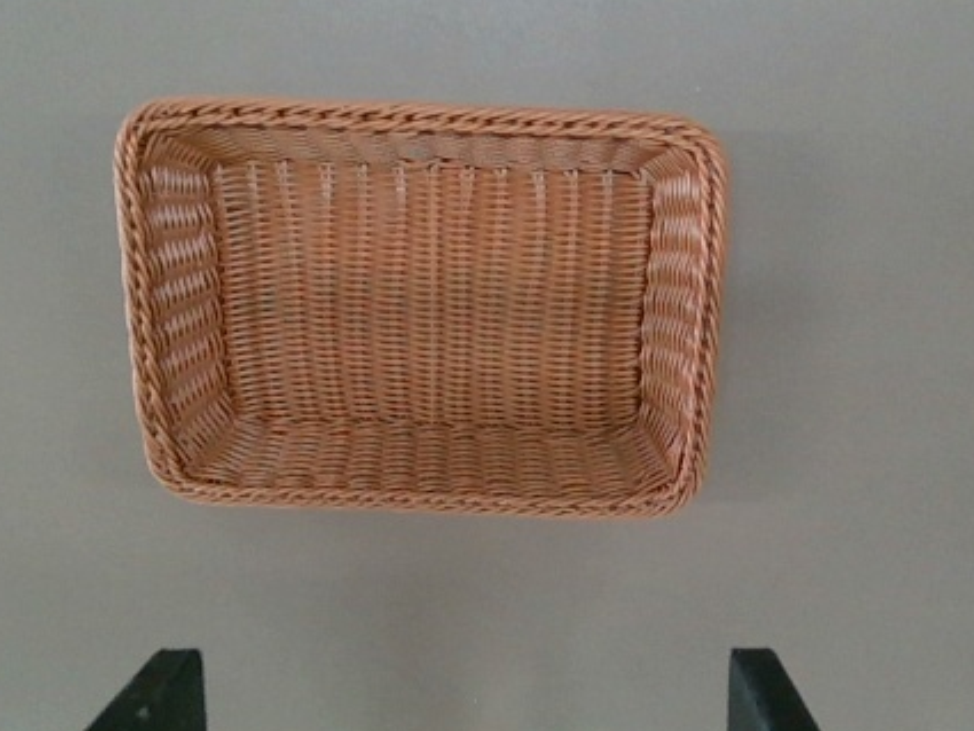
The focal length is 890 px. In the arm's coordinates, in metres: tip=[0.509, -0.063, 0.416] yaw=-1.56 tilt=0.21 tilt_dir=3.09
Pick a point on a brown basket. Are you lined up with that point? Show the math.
Brown basket: pixel (397, 305)
Spot straight below the gripper: (516, 240)
Gap right in the picture ≈ -0.076 m
Gap up in the picture ≈ -0.041 m
Picture right, in the arm's axes = (cos(yaw), sin(yaw)) = (cos(-1.56), sin(-1.56)) = (0.011, -1.000)
Picture up, in the arm's axes = (-sin(yaw), cos(yaw)) = (1.000, 0.011)
Move = gap right * picture right + gap up * picture up = -0.076 * (0.011, -1.000) + (-0.041) * (1.000, 0.011) = (-0.042, 0.076) m
Target = tip + move = (0.509, -0.063) + (-0.042, 0.076) = (0.467, 0.013) m
Distance to move = sqrt((-0.042)^2 + 0.076^2) = 0.087 m
Lined up (within 0.02 m)? 0.087 >= 0.02, so no
